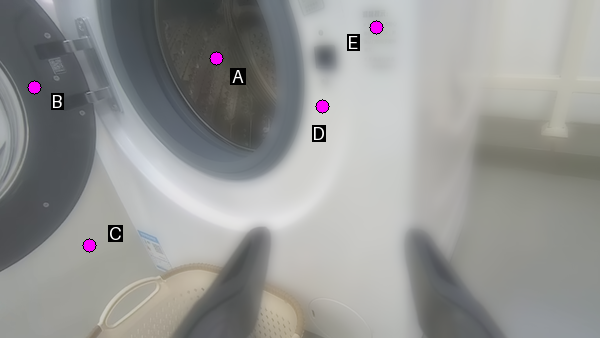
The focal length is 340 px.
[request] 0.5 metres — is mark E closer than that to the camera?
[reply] Yes
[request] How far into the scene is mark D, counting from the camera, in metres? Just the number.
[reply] 0.378
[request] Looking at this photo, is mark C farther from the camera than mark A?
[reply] Yes
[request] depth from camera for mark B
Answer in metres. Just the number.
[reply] 0.504
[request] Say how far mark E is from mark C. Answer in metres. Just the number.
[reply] 1.006
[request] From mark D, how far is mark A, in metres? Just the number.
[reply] 0.489
